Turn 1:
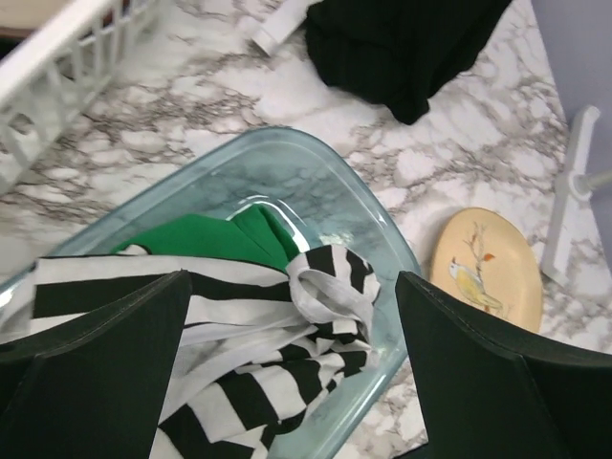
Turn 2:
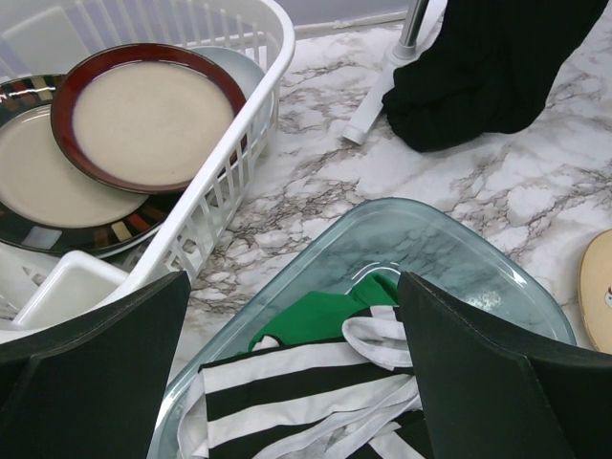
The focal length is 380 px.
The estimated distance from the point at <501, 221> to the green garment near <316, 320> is 0.284m.
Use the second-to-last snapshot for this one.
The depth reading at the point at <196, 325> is 0.228m.
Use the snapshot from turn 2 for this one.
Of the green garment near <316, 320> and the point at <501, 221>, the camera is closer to the green garment near <316, 320>.
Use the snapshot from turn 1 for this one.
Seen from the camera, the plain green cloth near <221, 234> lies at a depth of 0.310m.
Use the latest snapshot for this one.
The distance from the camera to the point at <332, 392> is 0.283m.
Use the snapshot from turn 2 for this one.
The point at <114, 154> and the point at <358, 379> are 0.324m apart.
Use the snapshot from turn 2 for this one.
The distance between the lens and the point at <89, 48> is 0.459m.
